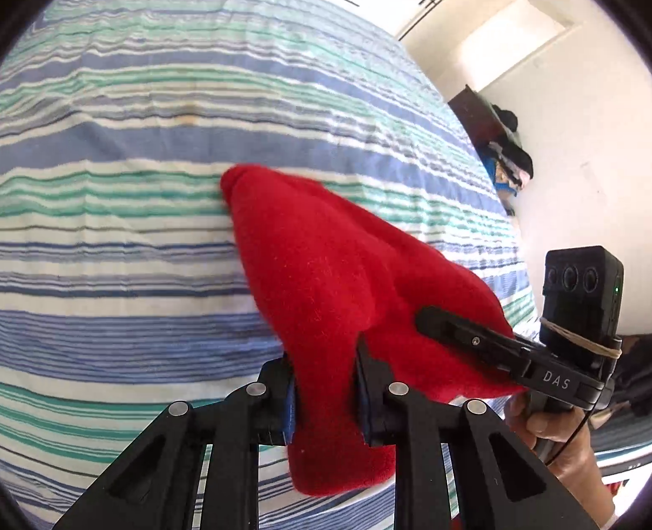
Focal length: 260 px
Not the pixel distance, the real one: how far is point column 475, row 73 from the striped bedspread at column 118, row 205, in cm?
about 293.8 cm
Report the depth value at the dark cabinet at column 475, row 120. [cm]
about 136.9 cm
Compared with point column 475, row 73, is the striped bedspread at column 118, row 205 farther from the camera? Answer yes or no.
no
